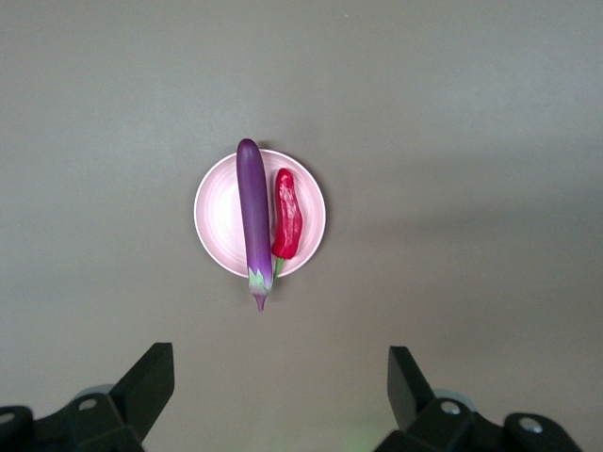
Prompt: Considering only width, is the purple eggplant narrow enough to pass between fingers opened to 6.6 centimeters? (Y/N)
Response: Y

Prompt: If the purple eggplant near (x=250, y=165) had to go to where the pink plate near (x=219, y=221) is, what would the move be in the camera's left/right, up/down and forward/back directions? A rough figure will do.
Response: left by 6 centimeters, down by 8 centimeters, forward by 7 centimeters

